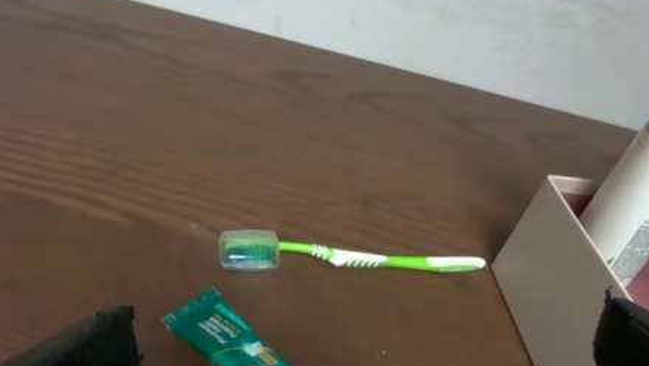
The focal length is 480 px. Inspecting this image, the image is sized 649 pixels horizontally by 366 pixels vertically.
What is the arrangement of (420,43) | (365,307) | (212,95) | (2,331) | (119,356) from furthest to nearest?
(420,43), (212,95), (365,307), (2,331), (119,356)

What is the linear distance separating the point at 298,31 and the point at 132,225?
35.9 centimetres

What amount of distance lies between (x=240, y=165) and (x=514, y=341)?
240 mm

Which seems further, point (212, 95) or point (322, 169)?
point (212, 95)

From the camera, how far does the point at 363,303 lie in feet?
1.029

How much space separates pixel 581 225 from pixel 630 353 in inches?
8.61

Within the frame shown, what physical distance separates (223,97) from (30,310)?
258 mm

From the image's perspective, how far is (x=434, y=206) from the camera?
408mm

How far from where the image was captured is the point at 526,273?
1.055ft

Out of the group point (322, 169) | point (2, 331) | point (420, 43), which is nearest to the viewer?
point (2, 331)

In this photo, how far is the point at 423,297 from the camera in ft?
1.075

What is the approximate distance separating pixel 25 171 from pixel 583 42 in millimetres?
598

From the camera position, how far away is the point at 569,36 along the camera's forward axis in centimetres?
56.7

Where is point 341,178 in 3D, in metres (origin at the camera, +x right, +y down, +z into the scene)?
(0.015, -0.004, 0.409)

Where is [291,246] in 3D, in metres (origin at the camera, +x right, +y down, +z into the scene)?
(-0.022, 0.043, 0.331)

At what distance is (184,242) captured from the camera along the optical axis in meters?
0.321

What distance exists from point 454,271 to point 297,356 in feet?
0.455

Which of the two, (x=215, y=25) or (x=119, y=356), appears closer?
(x=119, y=356)

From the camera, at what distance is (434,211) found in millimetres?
403

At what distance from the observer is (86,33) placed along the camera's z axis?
500 mm

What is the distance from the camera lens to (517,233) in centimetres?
33.5

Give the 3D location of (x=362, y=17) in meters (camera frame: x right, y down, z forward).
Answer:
(0.047, -0.202, 0.574)
